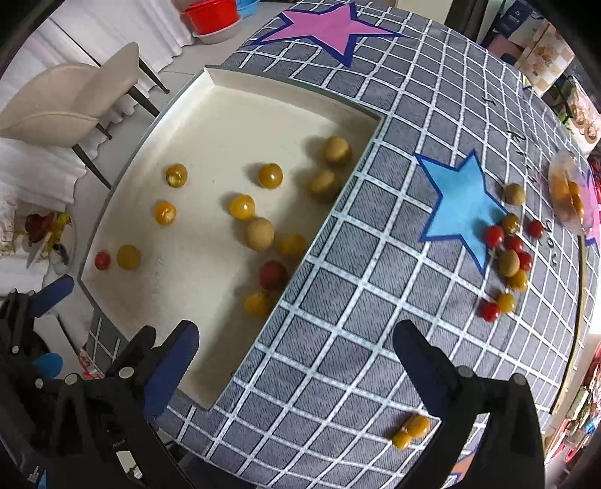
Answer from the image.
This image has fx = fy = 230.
Q: If a line-scan sensor read this frame column by column starting from the left edge, which would it capture first, the blue star or the red tomato located at (272, 274)?
A: The red tomato.
Q: If the arm adds an item to the left end of the row formed by the blue star and the red tomato located at (272, 274), which one does it go next to, the blue star or the red tomato located at (272, 274)?
A: The red tomato.
